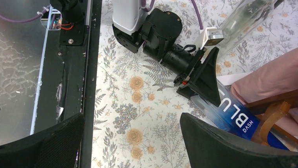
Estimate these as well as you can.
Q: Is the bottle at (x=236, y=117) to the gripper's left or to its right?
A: I'm going with right.
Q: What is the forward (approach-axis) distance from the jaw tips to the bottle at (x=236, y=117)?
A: About 11.8 centimetres along the axis.
